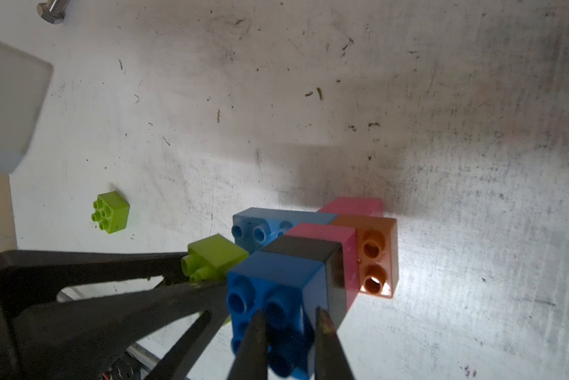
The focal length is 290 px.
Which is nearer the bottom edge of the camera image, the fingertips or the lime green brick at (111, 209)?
The fingertips are nearer the bottom of the camera image than the lime green brick at (111, 209).
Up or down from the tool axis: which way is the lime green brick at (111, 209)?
You'd move down.
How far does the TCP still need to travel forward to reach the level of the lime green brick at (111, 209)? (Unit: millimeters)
The lime green brick at (111, 209): 196 millimeters.
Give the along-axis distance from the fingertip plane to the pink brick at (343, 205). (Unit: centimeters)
Roughly 9.4 centimeters ahead of the tips.
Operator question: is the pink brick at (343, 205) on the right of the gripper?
yes
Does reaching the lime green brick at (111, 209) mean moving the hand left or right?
Looks like left.
